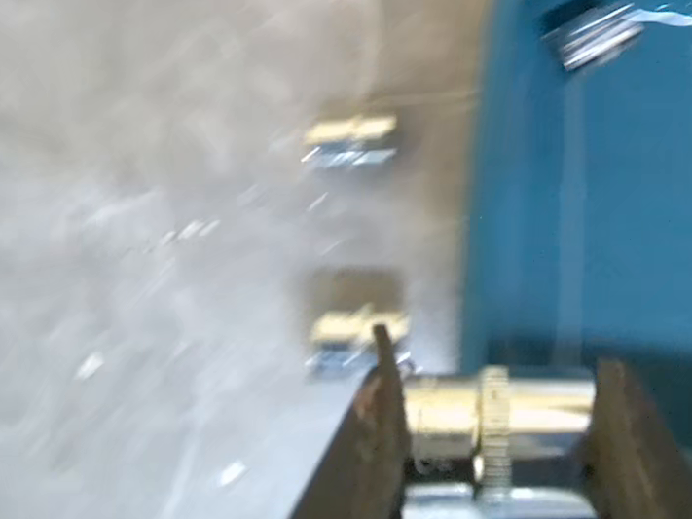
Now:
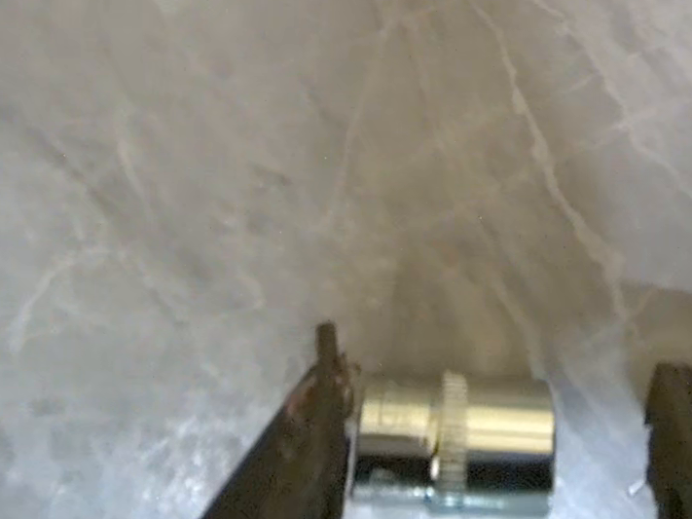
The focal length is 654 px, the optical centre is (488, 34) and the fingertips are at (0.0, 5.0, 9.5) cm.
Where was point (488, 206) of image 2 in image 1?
[210, 76]
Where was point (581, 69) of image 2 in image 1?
[244, 0]
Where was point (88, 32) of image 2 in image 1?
out of view
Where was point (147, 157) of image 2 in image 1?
[20, 98]
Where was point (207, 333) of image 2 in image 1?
[67, 177]
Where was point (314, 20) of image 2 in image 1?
[100, 11]
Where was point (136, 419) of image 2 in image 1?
[35, 232]
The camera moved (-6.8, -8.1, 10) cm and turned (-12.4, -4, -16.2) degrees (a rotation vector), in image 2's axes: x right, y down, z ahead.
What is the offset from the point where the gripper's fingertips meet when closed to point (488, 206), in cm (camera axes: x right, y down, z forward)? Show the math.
Match in image 1: (210, 76)
Lens distortion: small
Without the rotation = (210, 76) rotated by (12.4, 4, 16.2) degrees = (276, -137)
Shift in y = -137 - 206 = -343 px
Pixels from centre = -137 - 34 = -171 px
Depth = (focal length × move down - pixels from centre × move ahead) / shift = (654 × (-8.1) - (-171) × 10) / (-343) = (-5297.4 - (-1710)) / (-343) = -3587.4 / (-343) = 10.5 cm
Right of the camera ≈ 0.0 cm
Down from the camera ≈ 2.6 cm
Offset = (right, down, depth) - fingertips = (0.0, 2.6, 10.5) - (0.0, 5.0, 9.5) = (0.0, -2.4, 1.0) cm
Between the fingers? no
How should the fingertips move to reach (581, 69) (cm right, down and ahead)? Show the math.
Match in image 1: (244, 0)
Lens distortion: small
Without the rotation = (244, 0) rotated by (12.4, 4, 16.2) degrees = (324, -205)
Shift in y = -205 - 69 = -274 px
Pixels from centre = -205 - 34 = -239 px
Depth = (focal length × move down - pixels from centre × move ahead) / shift = (654 × (-8.1) - (-239) × 10) / (-274) = (-5297.4 - (-2390)) / (-274) = -2907.4 / (-274) = 10.6 cm
Right of the camera = (x - centre x) × depth / focal length = (581 - 488) × 10.6 / 654 = 1.5 cm
Down from the camera = (y - centre y) × depth / focal length = (69 - 34) × 10.6 / 654 = 0.6 cm
Offset = (right, down, depth) - fingertips = (1.5, 0.6, 10.6) - (0.0, 5.0, 9.5) = (1.5, -4.4, 1.1) cm
Between the fingers? no
